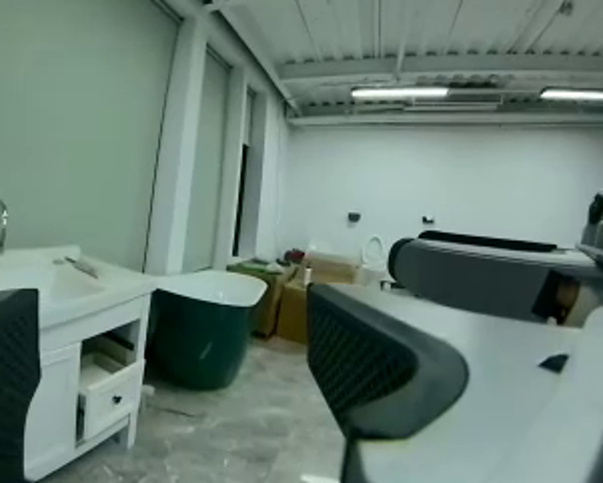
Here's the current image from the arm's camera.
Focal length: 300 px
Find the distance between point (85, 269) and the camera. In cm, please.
Approximately 103.0 centimetres

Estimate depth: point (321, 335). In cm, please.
Approximately 9.8 centimetres

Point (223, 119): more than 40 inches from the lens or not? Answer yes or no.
Yes

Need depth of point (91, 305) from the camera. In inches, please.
Approximately 30.2 inches

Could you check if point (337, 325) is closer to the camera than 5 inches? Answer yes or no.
Yes

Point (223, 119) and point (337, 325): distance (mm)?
Approximately 2983 millimetres

